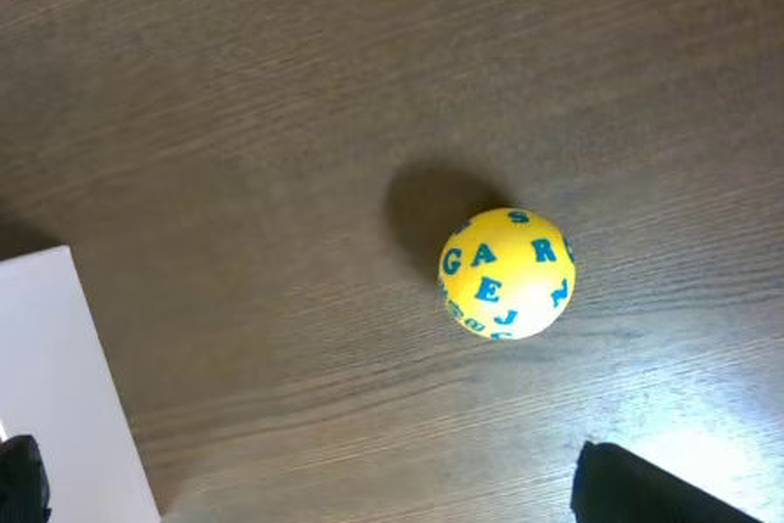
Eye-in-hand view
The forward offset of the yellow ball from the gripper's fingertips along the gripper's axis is 16.6 cm.
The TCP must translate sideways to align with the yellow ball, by 8.6 cm right.
